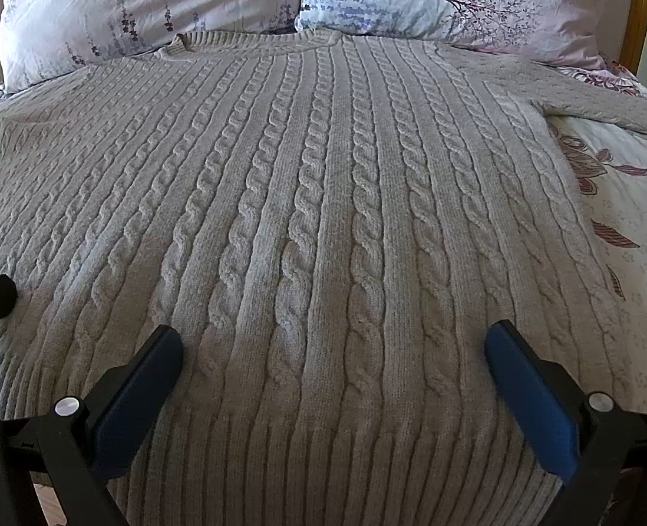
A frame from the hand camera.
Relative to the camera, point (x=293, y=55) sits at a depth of 32.4cm.
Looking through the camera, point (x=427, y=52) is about 32.0cm away.
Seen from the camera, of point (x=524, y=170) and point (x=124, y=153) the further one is point (x=124, y=153).
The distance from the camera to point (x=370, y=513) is 8.2cm.
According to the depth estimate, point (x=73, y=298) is 12.5cm from the camera.
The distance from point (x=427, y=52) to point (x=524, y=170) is 22.5cm.
